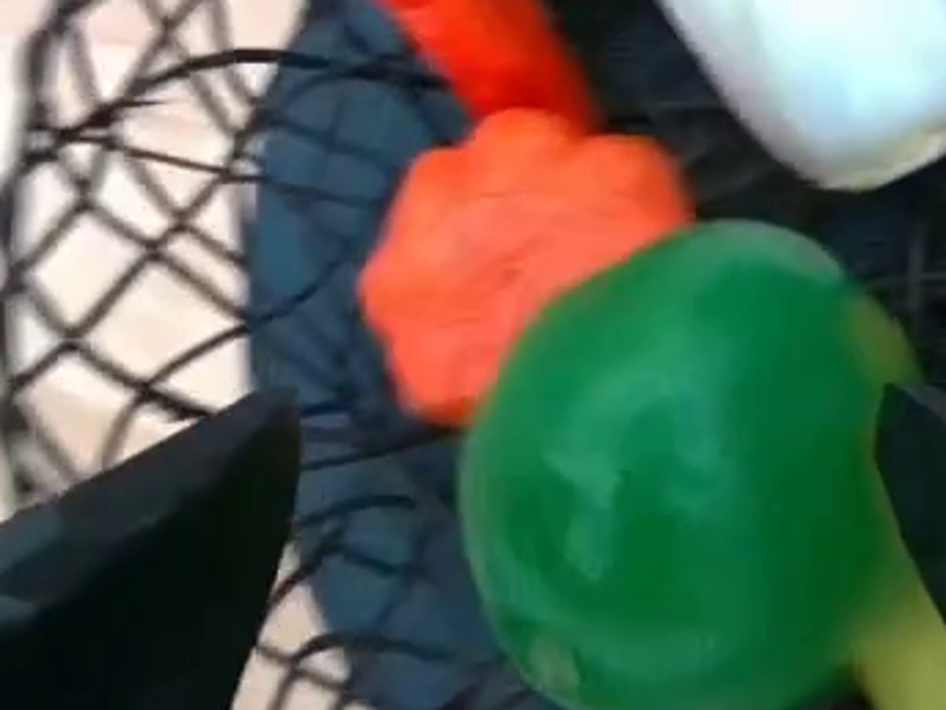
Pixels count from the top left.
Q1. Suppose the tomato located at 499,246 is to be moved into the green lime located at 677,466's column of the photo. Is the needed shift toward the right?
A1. Yes.

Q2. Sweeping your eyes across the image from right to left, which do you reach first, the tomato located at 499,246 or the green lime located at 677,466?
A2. The green lime.

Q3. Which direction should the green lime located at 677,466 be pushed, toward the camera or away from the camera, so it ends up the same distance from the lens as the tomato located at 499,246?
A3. Away from the camera.

